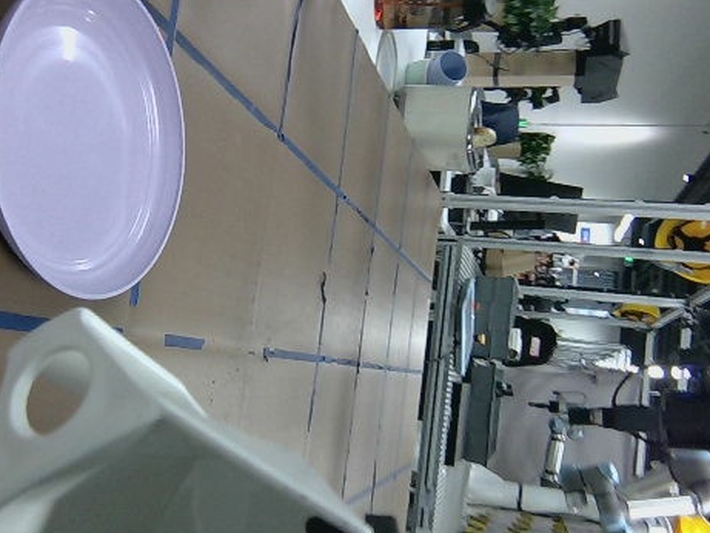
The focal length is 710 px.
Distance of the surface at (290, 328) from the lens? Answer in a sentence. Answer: The estimated depth of the surface at (290, 328) from the camera is 866 millimeters.
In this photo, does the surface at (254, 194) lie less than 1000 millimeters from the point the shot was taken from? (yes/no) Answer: Yes
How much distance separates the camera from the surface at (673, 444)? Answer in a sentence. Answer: Seen from the camera, the surface at (673, 444) lies at a depth of 874 millimeters.
